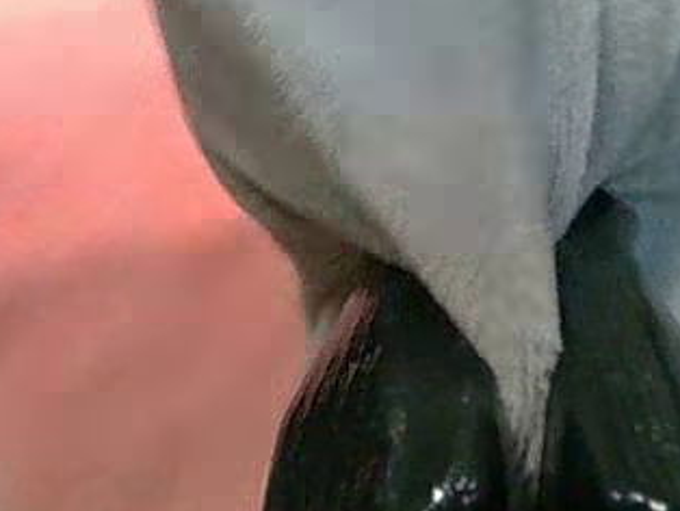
**Question:** Do you think point (189,395) or point (445,94) is closer to the camera?
**Answer:** point (445,94)

**Question:** Depth reading at point (535,423) in mm? Number only.
**Answer:** 65

**Question:** how far apart point (535,423) and point (189,395)
Answer in mm. Number only.
**Answer:** 307

**Question:** Tell me if point (102,414) is farther away than point (364,27). (yes/no)
**Answer:** yes

**Question:** Given point (191,341) and point (475,362), return the one closer to the camera.
**Answer:** point (475,362)

